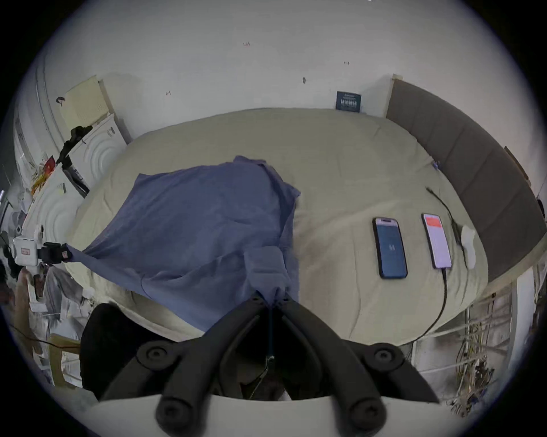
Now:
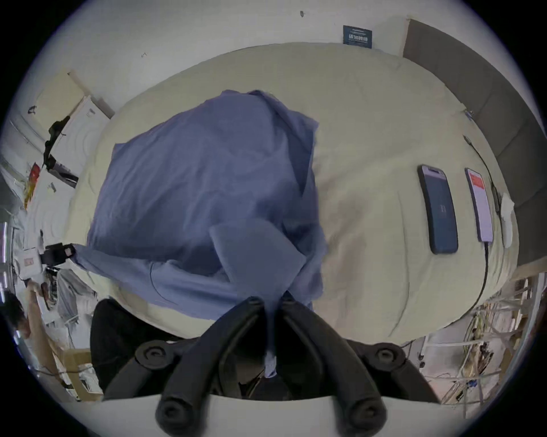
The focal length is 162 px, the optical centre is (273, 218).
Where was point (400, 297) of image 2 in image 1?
[354, 309]
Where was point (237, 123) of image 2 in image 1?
[246, 185]
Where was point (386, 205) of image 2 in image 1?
[343, 247]
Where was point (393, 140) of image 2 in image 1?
[355, 200]
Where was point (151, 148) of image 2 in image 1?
[176, 188]
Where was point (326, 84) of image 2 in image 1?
[312, 155]
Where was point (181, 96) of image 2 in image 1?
[199, 146]
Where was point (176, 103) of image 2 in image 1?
[195, 152]
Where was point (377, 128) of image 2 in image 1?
[344, 192]
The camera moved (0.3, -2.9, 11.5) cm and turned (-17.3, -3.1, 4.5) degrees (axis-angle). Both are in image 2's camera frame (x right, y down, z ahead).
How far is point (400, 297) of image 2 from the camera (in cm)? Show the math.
In image 1: (354, 309)
Lens distortion: too large to triangulate
Depth by eye ≈ 15.4 cm
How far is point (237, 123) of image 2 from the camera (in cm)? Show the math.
In image 1: (246, 185)
Lens distortion: too large to triangulate
Depth by eye ≈ 24.0 cm
